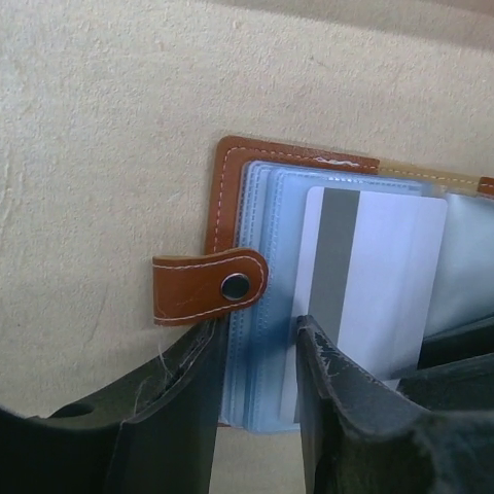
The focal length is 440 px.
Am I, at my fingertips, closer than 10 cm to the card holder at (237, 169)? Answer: Yes
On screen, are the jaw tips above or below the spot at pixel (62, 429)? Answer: Above
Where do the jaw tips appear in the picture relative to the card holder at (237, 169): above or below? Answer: Below
